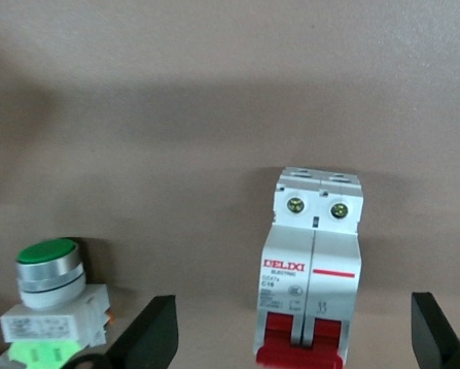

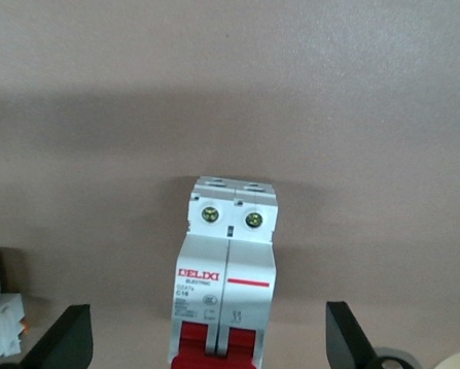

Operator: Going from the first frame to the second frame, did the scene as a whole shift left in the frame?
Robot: yes
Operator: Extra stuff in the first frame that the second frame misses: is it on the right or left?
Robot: left
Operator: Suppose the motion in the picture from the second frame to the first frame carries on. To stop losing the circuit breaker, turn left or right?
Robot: right
